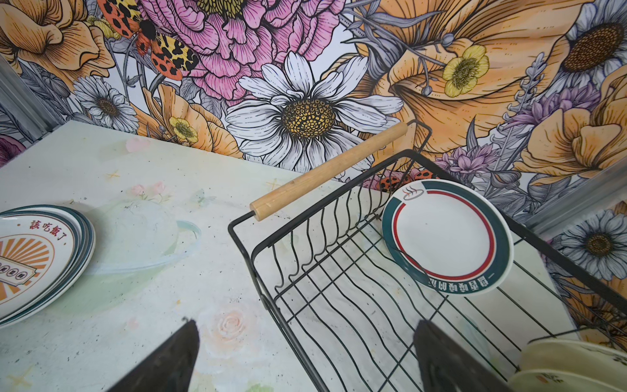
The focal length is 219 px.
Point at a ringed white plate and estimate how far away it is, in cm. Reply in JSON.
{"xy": [444, 238], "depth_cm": 33.7}
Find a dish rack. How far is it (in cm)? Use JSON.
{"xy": [339, 282], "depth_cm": 37.3}
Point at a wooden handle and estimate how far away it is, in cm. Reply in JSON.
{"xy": [329, 170], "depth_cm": 24.5}
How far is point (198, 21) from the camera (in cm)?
33.6
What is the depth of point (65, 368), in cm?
27.6
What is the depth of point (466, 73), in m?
0.33
